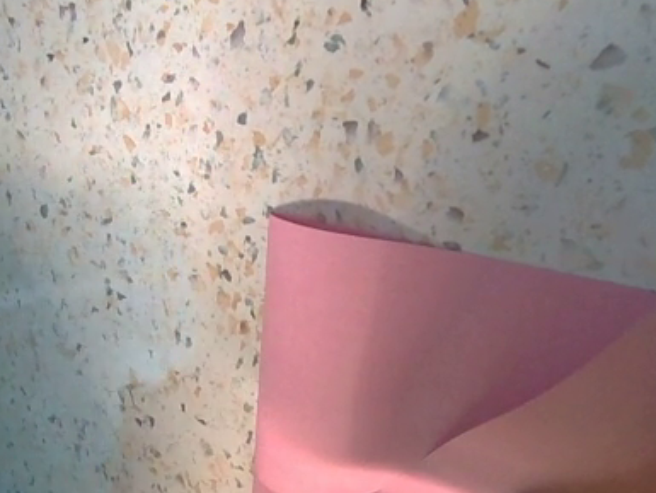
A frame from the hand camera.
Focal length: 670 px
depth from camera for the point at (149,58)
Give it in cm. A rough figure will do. 12 cm
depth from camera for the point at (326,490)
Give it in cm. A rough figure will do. 11 cm
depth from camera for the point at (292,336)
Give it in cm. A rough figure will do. 11 cm
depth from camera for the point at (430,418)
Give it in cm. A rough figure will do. 9 cm
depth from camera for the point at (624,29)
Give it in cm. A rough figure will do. 7 cm
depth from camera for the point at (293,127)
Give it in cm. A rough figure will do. 10 cm
